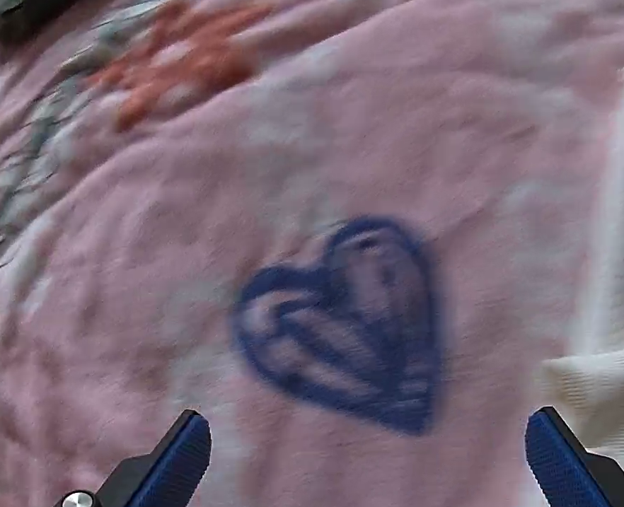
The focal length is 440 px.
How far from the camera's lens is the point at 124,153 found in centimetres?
29.7

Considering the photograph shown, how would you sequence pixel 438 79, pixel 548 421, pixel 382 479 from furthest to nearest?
pixel 438 79 > pixel 382 479 > pixel 548 421

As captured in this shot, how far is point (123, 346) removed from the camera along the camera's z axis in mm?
252

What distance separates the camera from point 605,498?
6.3 cm

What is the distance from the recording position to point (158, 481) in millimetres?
81

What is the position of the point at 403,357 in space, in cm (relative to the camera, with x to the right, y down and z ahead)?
(4.8, 5.4, 22.4)

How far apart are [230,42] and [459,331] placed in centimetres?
27.5

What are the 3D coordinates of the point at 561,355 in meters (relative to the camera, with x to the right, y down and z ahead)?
(0.133, 0.052, 0.206)

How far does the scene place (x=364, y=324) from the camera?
0.234m

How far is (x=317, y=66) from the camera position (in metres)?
0.303

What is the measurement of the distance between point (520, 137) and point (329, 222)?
13.7 centimetres

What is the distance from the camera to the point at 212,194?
10.86 inches

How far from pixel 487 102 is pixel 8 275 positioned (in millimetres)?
368

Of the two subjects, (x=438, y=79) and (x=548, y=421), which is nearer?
(x=548, y=421)

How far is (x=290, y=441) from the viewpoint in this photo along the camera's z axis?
0.219 metres

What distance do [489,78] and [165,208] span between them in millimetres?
238

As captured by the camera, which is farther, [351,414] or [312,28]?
[312,28]

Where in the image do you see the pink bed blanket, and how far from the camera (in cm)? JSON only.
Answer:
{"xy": [359, 111], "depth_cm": 28.4}
